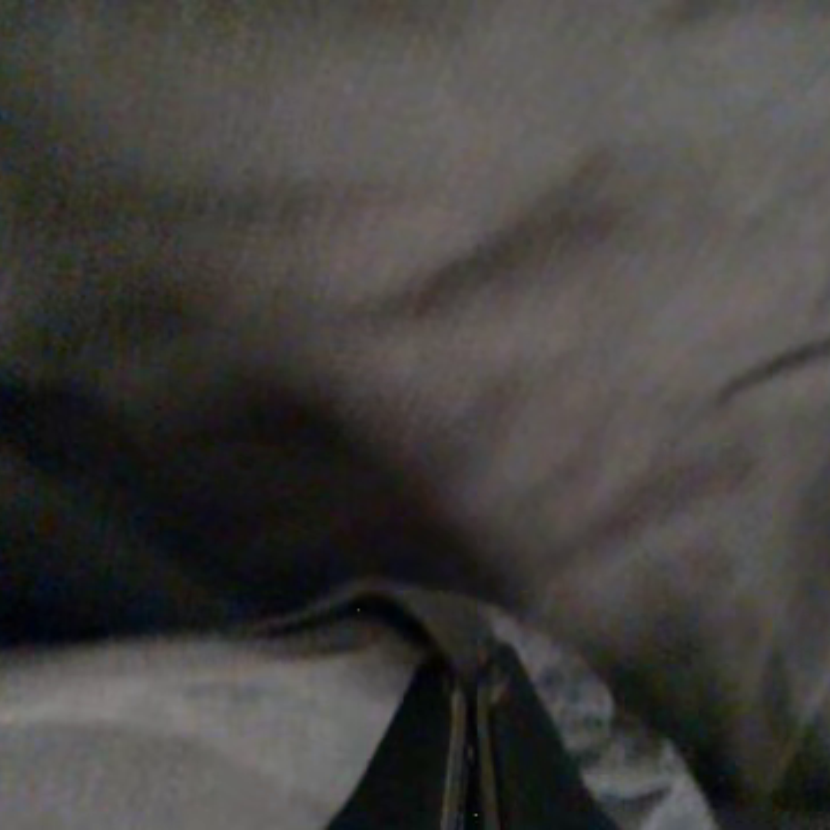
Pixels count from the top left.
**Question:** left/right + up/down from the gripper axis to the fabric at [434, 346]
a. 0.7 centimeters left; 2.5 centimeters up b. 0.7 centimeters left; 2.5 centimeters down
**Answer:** a.

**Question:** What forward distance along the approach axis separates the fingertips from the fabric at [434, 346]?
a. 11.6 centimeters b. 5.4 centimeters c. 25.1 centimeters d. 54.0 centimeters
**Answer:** b.

